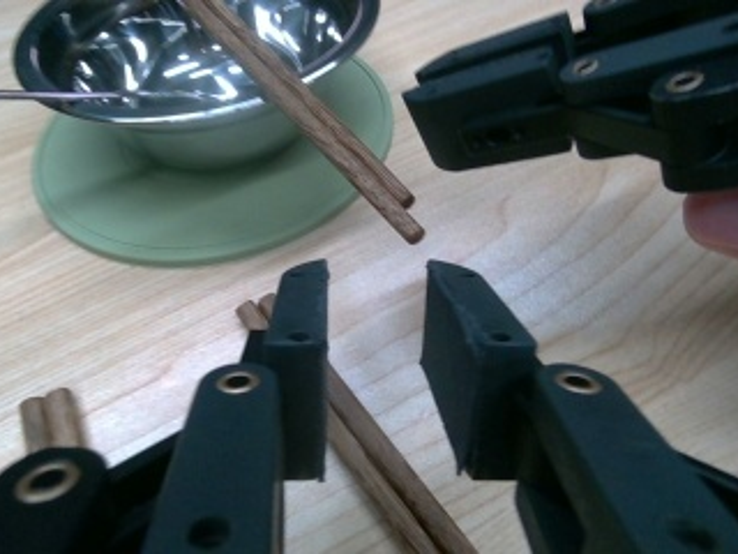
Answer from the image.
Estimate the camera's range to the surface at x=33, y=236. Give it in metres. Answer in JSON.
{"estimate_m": 0.187}
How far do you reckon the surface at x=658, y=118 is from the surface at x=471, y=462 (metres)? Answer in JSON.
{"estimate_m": 0.069}
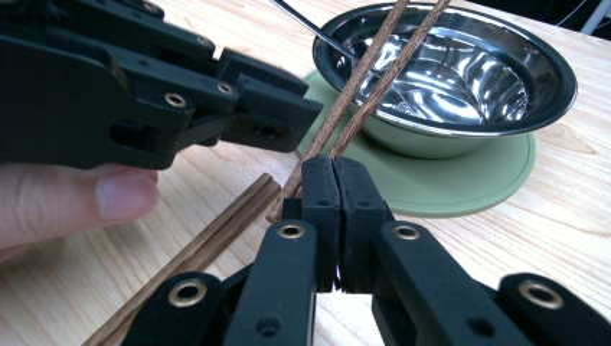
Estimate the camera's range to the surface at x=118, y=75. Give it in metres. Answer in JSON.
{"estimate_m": 0.073}
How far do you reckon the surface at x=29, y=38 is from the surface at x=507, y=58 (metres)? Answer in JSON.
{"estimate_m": 0.229}
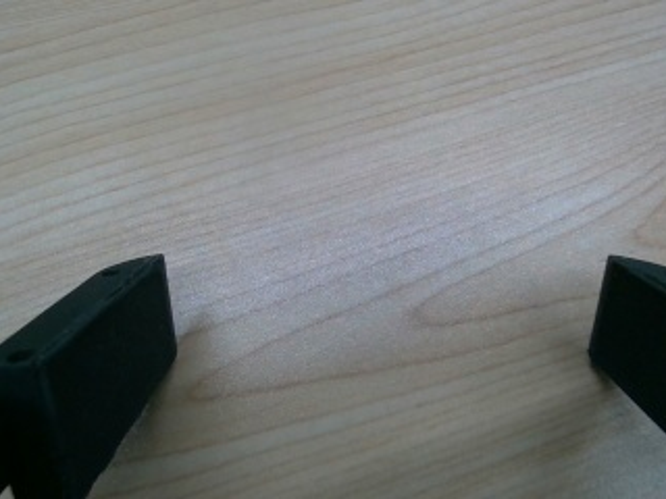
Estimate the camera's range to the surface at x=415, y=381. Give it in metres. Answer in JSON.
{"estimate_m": 0.095}
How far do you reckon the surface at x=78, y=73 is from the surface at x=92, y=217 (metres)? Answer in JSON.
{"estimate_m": 0.053}
